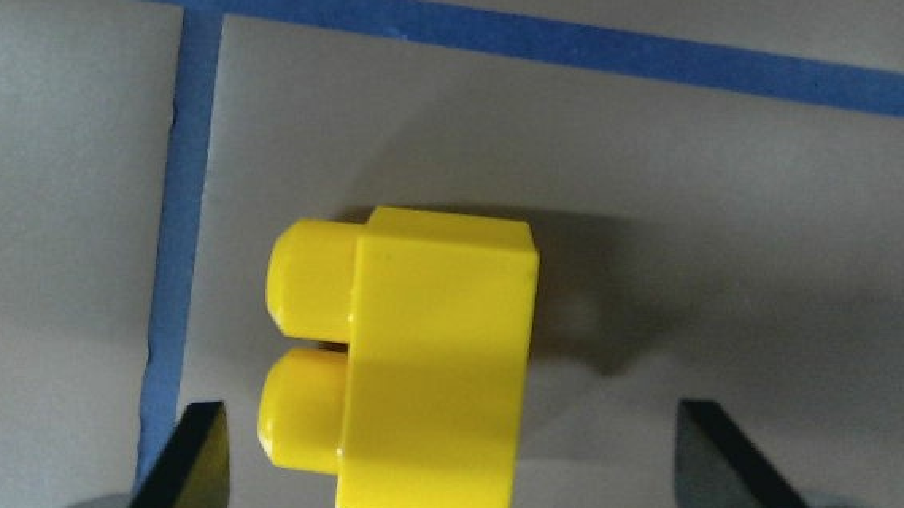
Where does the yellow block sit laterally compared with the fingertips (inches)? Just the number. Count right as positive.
-0.4
